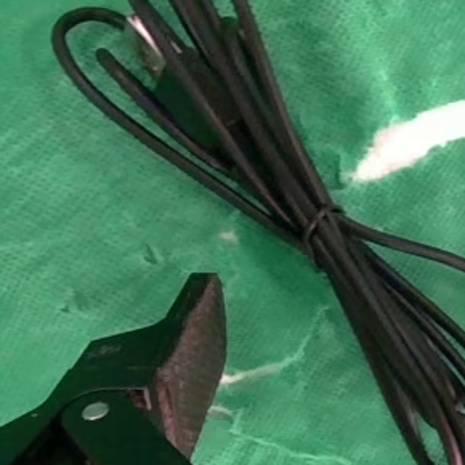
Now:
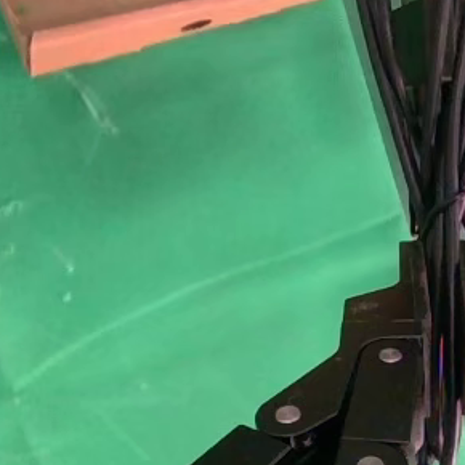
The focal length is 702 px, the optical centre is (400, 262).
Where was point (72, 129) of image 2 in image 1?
out of view
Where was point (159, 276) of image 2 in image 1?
out of view
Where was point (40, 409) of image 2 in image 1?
out of view
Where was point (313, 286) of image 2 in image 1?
out of view
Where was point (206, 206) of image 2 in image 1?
out of view
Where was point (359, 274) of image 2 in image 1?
out of view
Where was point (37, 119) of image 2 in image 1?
out of view
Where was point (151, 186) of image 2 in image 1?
out of view
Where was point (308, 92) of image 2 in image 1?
out of view
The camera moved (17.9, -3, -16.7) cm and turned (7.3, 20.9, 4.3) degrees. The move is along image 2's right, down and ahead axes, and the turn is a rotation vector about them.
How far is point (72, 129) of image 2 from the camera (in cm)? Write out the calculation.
Match in image 1: out of view, so can't triangulate
Estimated depth ≈ 36.3 cm
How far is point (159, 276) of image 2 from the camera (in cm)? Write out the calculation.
Match in image 1: out of view, so can't triangulate
Estimated depth ≈ 38.5 cm
